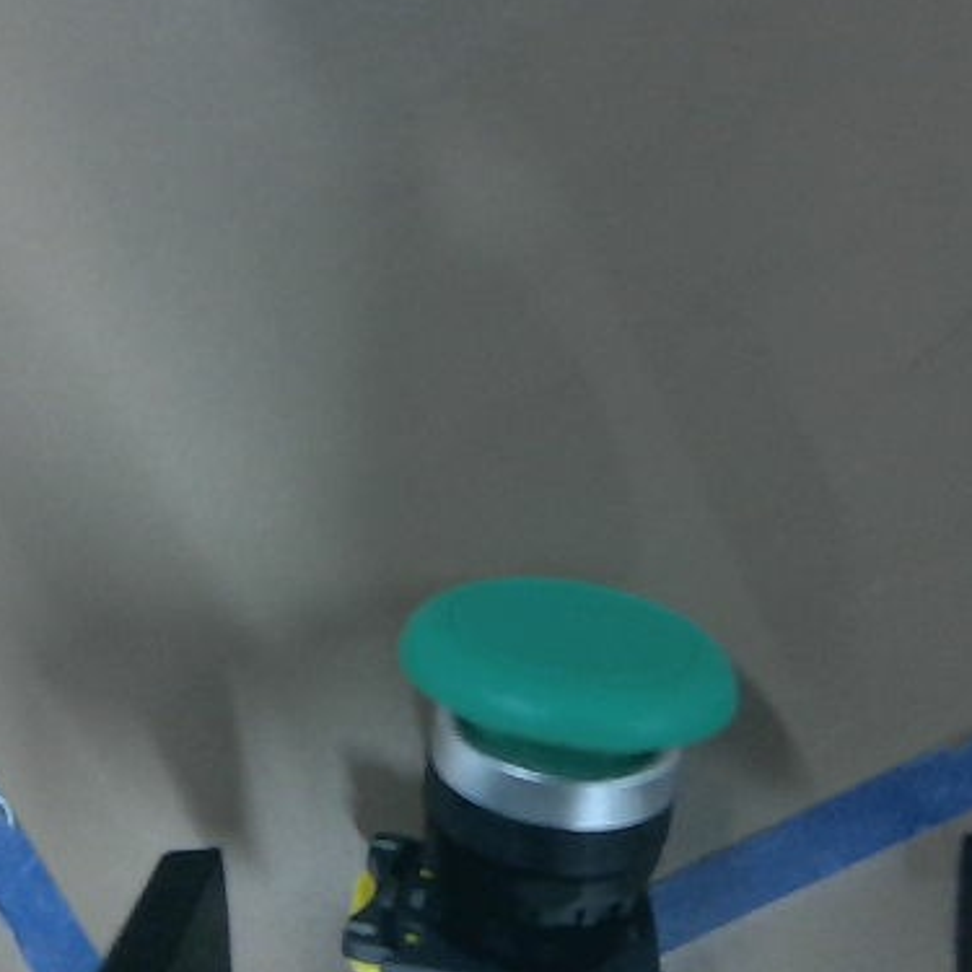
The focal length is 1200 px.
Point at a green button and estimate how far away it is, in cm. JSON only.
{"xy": [548, 662], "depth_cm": 13.2}
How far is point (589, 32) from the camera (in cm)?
15.2
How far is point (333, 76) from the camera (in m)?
0.154
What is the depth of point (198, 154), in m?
0.156
